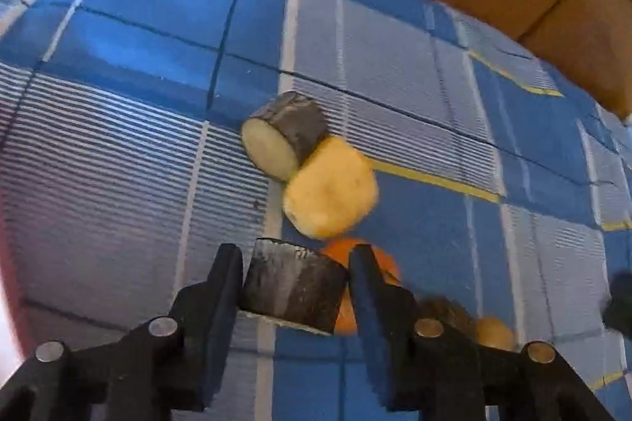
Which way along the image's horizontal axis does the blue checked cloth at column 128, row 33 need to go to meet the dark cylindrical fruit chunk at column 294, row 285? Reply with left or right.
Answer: right
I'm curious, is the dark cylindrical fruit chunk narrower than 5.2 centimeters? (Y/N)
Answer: Y.
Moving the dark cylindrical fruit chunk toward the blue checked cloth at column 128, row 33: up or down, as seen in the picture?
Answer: up
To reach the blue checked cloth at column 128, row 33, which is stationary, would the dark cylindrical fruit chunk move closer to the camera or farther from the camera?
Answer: farther
